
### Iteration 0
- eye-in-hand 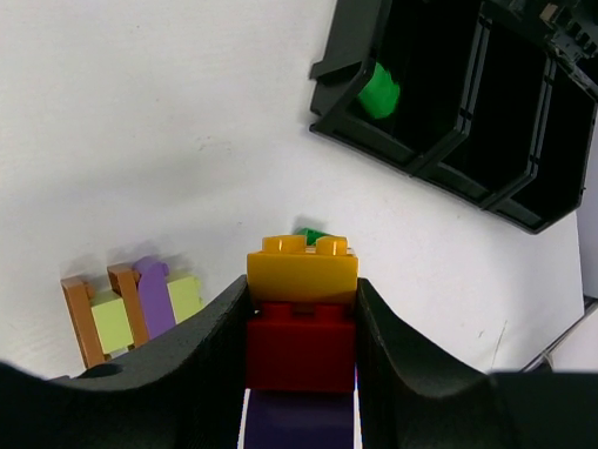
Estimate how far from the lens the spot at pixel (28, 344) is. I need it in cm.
29.8

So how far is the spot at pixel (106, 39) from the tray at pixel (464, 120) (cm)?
29.2


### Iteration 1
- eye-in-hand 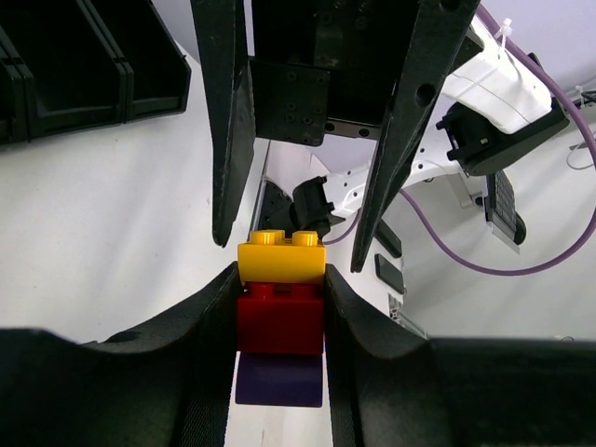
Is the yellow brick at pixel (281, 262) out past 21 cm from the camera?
no


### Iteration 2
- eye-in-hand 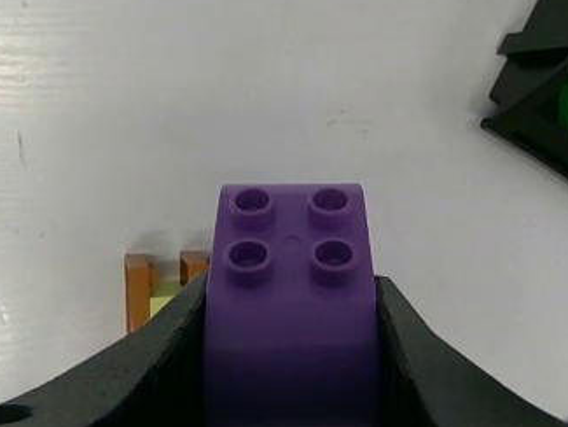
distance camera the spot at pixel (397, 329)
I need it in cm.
10.7

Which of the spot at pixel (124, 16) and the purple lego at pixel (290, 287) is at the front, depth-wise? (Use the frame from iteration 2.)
purple lego at pixel (290, 287)


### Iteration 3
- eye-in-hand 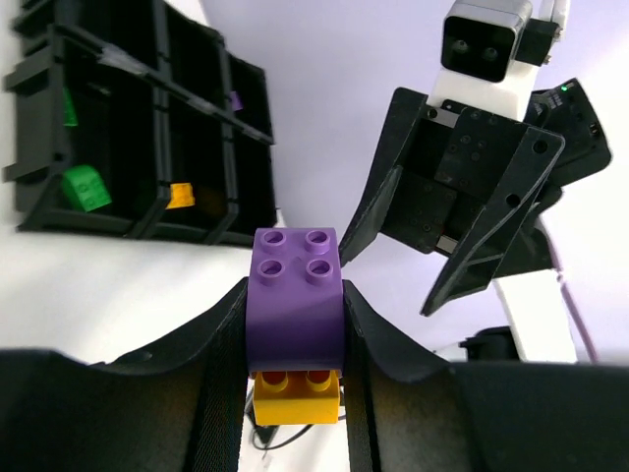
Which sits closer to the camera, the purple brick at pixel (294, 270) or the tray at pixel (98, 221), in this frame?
purple brick

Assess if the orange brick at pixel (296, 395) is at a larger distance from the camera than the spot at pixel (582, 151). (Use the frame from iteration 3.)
no


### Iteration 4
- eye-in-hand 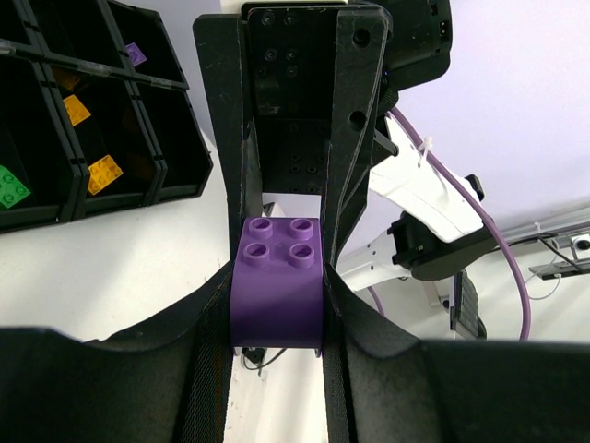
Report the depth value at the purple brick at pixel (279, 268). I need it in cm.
12.8


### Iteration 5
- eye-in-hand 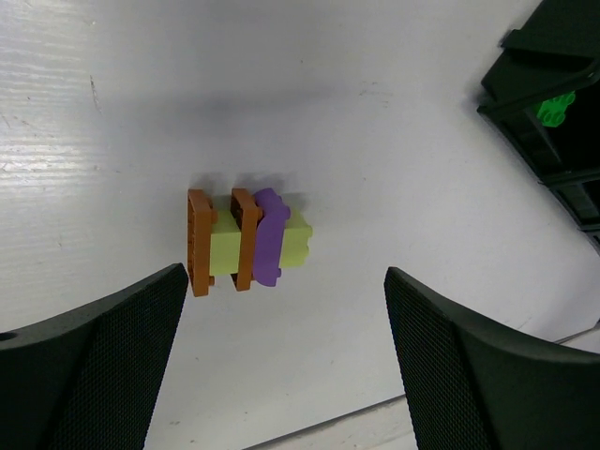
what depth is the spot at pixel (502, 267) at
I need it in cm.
43.1

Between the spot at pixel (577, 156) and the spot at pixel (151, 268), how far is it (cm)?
35.3

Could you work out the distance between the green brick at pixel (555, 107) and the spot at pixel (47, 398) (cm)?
36.9

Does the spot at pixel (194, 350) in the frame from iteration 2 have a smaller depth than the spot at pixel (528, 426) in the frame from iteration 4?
no

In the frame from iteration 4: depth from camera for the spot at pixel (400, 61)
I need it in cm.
22.3

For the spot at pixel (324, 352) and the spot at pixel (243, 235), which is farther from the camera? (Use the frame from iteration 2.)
spot at pixel (243, 235)

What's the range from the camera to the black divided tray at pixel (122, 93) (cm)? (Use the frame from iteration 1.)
44.3

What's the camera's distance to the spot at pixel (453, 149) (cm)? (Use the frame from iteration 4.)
73.5

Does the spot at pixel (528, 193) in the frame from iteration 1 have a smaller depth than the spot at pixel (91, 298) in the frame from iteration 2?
no

